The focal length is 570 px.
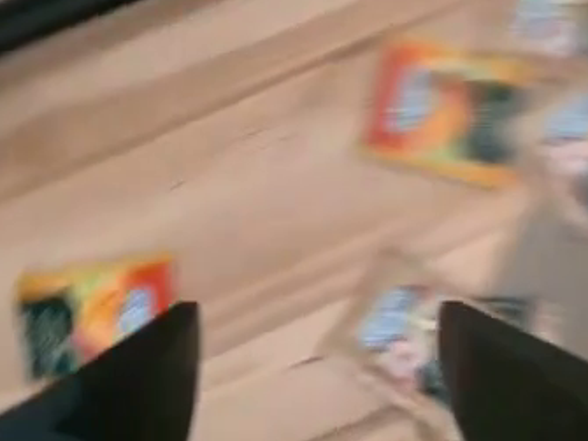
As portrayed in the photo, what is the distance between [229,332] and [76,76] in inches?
5.95

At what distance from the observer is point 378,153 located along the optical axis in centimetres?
29.5

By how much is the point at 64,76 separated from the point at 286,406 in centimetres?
20.2

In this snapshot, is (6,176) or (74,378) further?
(6,176)

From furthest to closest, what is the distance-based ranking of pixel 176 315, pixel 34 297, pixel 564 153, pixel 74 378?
pixel 564 153 > pixel 34 297 > pixel 176 315 > pixel 74 378

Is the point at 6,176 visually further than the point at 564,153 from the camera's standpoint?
No

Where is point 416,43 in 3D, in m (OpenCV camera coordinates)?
(0.063, -0.092, 0.300)

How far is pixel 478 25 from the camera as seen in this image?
30.4 cm

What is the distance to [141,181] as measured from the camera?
0.935 ft

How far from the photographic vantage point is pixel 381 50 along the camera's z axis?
29.9cm

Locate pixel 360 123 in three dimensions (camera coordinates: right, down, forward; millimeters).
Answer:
(34, -50, 296)

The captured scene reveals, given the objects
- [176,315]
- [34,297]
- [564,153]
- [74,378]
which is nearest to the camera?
[74,378]

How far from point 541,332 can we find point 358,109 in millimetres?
151

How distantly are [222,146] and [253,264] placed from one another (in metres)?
0.06

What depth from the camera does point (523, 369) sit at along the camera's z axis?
78mm

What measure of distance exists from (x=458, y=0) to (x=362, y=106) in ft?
0.25

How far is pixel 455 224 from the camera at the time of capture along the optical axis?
29.9cm

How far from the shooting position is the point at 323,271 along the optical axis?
29.2 centimetres

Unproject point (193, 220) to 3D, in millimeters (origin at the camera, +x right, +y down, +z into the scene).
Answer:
(-51, 0, 287)

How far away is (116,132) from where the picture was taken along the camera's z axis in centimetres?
28.5

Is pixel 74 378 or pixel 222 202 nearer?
pixel 74 378

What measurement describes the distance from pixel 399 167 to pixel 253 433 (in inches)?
6.09

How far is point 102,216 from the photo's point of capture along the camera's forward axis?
282mm
